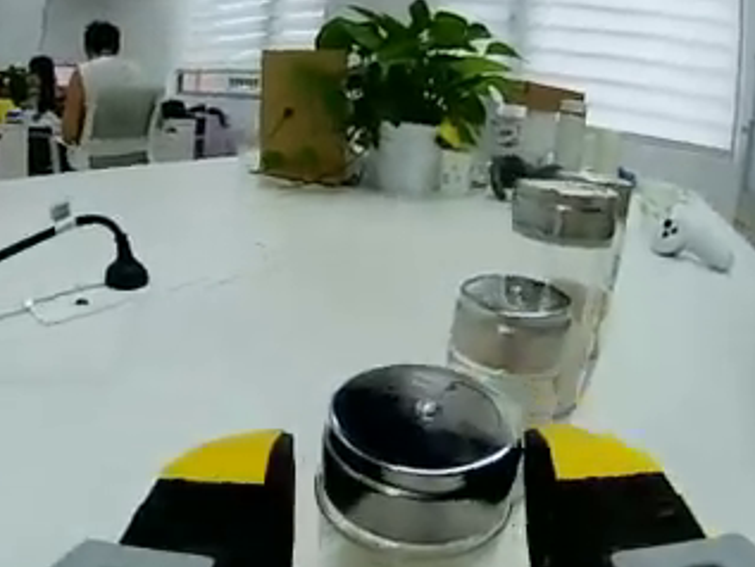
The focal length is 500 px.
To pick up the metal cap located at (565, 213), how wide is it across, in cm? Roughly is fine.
3 cm.
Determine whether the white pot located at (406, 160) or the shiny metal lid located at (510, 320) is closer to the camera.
The shiny metal lid.
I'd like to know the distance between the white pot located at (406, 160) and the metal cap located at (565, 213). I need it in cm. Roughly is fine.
68 cm.
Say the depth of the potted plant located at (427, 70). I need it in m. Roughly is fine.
0.87 m.
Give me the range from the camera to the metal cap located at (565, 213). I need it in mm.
226 mm.
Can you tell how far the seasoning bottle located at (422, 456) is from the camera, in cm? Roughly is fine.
9 cm.
